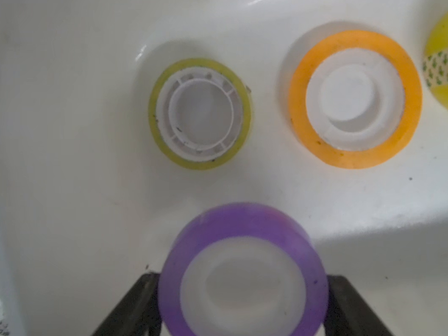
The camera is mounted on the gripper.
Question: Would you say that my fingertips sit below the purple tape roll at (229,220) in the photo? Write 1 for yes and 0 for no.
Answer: 1

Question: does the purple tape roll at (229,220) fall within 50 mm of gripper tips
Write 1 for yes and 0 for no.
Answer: 1

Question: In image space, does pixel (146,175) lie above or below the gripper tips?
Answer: above

